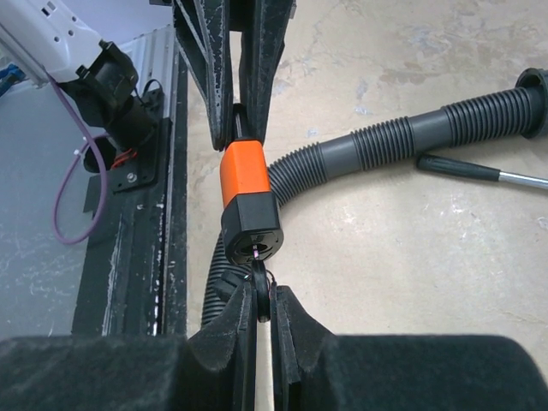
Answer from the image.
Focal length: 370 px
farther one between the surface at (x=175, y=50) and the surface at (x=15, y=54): the surface at (x=175, y=50)
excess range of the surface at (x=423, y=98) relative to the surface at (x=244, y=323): 367 mm
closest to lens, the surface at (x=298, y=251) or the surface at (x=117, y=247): the surface at (x=298, y=251)
